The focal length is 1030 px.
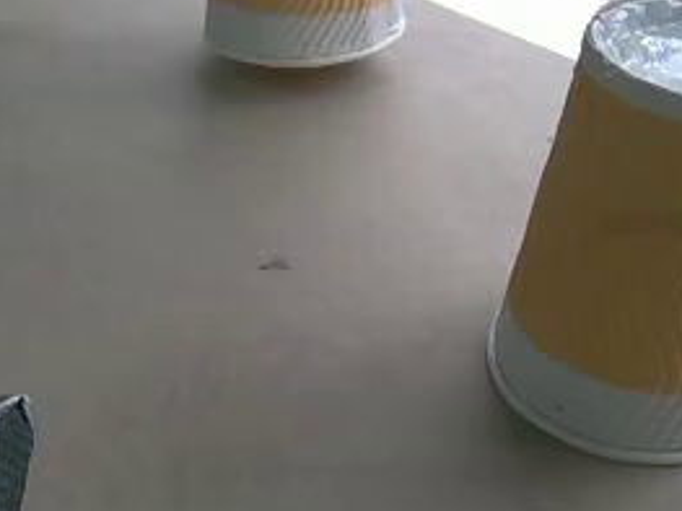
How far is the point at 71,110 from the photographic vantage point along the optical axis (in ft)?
1.14

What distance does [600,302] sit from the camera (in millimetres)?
224

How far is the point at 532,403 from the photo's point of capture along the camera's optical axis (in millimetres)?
241

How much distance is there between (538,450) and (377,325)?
0.06 meters

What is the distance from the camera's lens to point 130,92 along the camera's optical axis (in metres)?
0.36

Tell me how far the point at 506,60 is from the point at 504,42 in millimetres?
16

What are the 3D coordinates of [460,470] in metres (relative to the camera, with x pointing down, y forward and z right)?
(0.048, 0.225, 0.026)

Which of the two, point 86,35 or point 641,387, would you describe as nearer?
point 641,387

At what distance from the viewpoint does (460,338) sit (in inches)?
10.28

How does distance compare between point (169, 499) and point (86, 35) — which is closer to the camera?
point (169, 499)

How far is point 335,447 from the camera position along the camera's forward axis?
0.23 meters

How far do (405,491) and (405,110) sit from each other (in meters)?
0.17

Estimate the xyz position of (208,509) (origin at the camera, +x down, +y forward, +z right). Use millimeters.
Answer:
(54, 214, -28)

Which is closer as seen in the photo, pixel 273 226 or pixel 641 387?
pixel 641 387

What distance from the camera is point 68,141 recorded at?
33.3 cm

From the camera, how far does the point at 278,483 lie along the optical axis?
22.0 centimetres

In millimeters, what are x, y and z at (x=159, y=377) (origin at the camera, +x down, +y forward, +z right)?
(30, 246, -44)

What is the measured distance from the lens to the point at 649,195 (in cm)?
21.1

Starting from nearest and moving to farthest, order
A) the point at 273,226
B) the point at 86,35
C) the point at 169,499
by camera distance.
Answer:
the point at 169,499
the point at 273,226
the point at 86,35

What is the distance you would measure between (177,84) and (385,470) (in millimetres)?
192

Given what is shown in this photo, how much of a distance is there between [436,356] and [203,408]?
2.35 inches

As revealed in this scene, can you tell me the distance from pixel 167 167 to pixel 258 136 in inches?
1.35

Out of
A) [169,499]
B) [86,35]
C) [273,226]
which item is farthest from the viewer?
[86,35]
